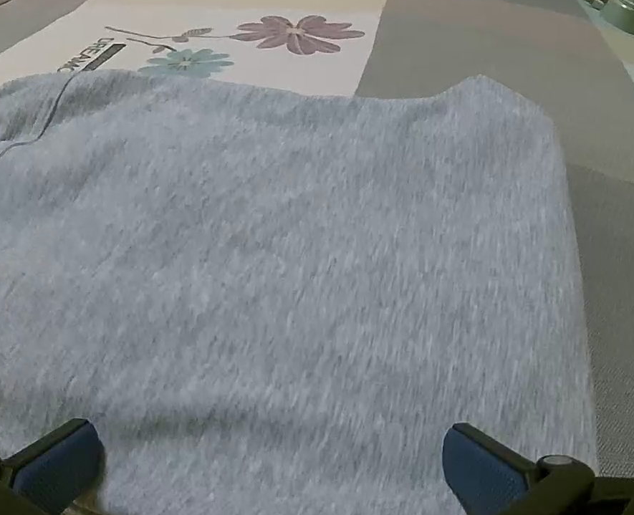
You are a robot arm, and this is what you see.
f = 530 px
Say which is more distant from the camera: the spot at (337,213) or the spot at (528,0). spot at (528,0)
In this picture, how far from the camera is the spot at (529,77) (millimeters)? 387
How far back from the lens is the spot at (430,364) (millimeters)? 168
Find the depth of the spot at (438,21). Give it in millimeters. 475
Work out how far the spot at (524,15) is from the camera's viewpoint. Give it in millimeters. 521
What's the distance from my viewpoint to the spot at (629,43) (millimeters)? 503
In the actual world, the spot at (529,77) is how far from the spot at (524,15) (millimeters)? 196
